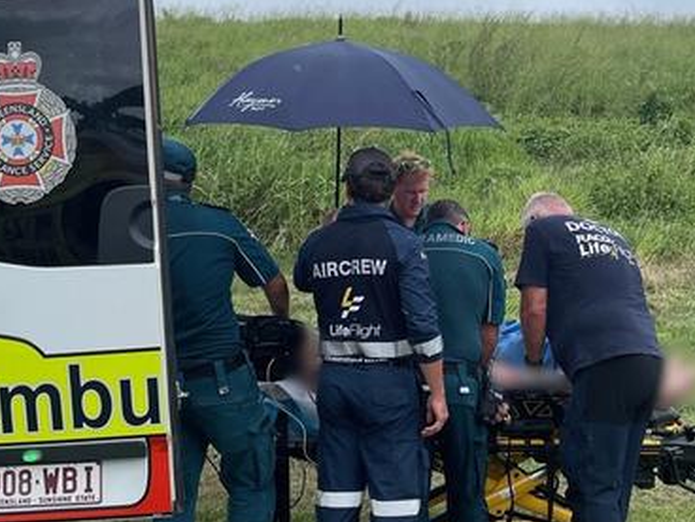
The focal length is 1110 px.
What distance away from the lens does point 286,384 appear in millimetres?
4656

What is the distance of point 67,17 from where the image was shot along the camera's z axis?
3187mm

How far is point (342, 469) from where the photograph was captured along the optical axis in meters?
3.95

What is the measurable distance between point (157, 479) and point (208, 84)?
17219mm

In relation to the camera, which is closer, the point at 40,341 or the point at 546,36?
the point at 40,341

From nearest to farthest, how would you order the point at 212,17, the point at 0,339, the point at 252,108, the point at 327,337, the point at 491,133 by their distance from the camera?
the point at 0,339
the point at 327,337
the point at 252,108
the point at 491,133
the point at 212,17

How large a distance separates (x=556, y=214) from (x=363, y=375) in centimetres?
100

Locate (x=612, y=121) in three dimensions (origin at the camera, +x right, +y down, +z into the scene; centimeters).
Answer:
(454, -238, 1892)

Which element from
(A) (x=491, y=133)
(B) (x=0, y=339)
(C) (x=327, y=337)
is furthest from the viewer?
(A) (x=491, y=133)

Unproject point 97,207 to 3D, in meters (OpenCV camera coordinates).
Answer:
(-0.72, -0.15, 3.22)

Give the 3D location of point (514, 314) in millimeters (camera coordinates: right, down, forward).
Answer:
(1463, 471, 9660)

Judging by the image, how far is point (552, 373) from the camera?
440 cm

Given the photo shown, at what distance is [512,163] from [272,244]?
4.64 metres

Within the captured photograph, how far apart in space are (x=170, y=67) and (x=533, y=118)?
6.87m

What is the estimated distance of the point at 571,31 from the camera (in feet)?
78.8

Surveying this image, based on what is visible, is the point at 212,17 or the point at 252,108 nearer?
the point at 252,108

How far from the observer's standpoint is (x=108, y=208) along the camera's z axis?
322 cm

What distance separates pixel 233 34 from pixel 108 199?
67.5ft

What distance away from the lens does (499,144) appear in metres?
17.4

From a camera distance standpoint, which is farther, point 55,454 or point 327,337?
point 327,337

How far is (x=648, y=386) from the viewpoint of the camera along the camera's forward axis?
13.1 ft

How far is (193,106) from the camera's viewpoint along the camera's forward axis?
18440mm

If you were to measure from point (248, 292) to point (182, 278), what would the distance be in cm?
667
